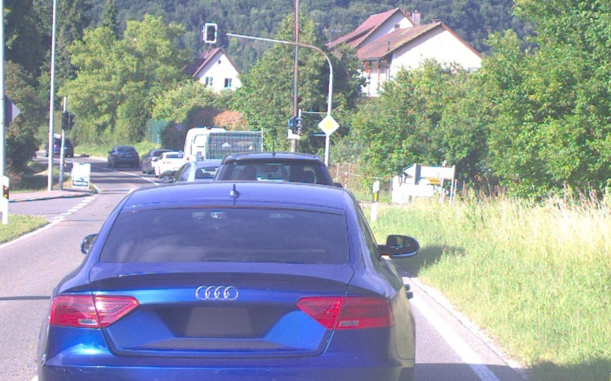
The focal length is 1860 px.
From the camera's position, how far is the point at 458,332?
53.8 ft

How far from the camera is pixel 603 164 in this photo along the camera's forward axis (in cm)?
3528

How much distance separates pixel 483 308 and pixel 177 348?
10.8 metres

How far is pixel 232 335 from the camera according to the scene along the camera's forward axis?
8208 millimetres

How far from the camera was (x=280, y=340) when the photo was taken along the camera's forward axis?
814 centimetres

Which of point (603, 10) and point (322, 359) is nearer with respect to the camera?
point (322, 359)

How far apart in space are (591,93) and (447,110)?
32918mm

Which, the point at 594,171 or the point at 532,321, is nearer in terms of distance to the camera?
the point at 532,321

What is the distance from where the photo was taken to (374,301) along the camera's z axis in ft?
26.8

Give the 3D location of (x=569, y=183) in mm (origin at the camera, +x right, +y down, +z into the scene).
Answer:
(5218, -139, 36668)

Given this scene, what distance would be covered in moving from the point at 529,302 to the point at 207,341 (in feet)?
31.1

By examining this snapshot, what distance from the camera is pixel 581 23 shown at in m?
36.4

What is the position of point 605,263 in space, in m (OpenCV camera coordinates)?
(3.70, 0.89, 22.86)

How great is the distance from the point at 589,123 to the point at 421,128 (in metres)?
32.5

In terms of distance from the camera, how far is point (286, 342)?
823 centimetres

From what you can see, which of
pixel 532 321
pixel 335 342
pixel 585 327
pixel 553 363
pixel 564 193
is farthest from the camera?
pixel 564 193

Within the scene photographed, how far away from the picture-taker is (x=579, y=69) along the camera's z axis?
3536 cm

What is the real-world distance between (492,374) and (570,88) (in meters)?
22.5

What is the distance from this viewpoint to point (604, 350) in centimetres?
1299

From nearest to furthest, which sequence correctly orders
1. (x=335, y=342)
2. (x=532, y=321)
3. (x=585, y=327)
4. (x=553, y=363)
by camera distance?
(x=335, y=342), (x=553, y=363), (x=585, y=327), (x=532, y=321)

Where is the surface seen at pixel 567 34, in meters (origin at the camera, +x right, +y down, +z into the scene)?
(5.18, -3.07, 36.67)

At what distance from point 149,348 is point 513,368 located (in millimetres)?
5990

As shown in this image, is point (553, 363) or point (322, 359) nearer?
point (322, 359)
